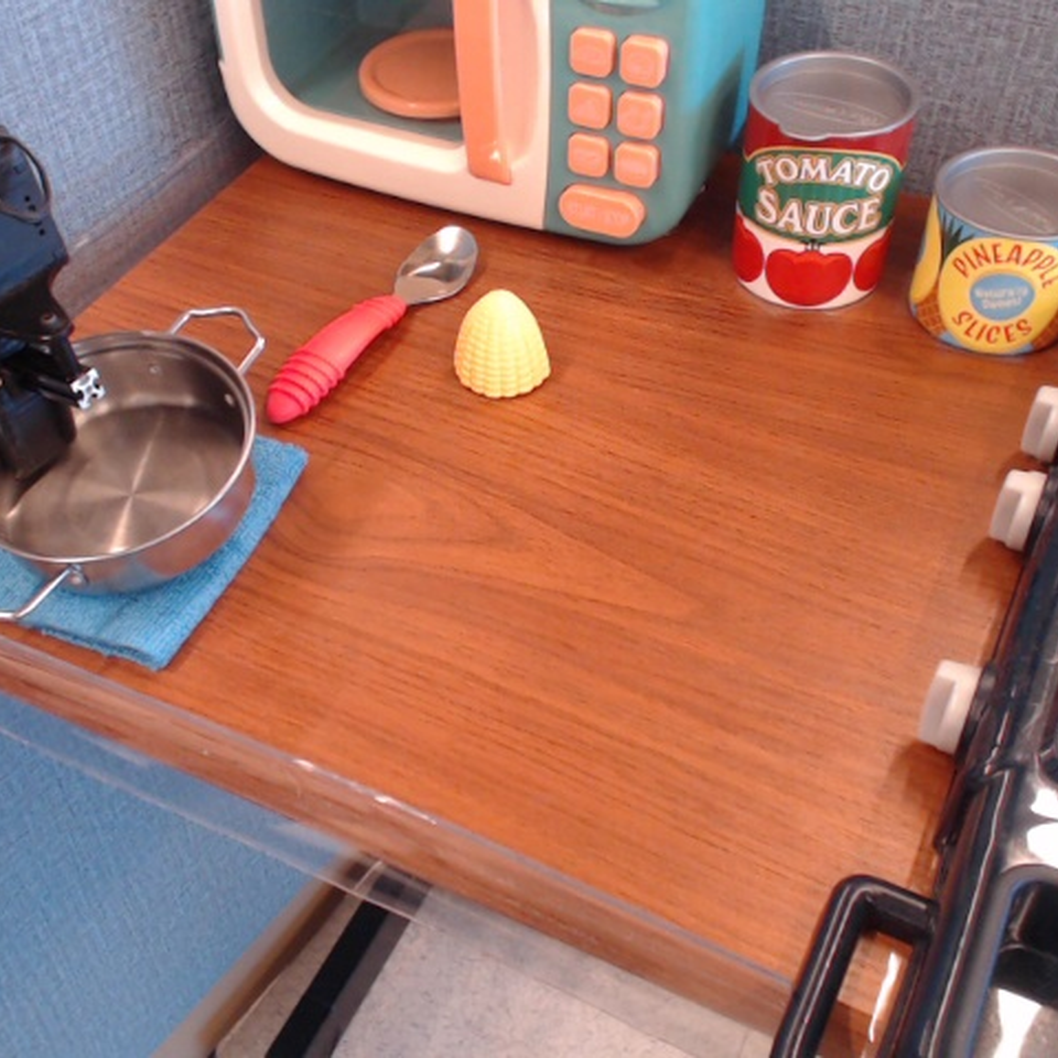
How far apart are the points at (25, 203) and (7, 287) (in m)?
0.027
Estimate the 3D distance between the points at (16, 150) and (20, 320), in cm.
5.5
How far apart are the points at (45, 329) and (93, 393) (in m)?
0.027
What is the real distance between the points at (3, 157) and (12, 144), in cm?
0.5
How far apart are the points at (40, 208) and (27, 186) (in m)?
0.008
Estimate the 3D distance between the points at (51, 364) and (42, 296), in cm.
2.2
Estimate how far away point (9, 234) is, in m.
0.429
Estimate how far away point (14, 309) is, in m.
0.423
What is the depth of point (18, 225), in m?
0.431
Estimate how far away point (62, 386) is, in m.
0.425
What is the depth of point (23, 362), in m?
0.434
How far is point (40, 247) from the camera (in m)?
0.440
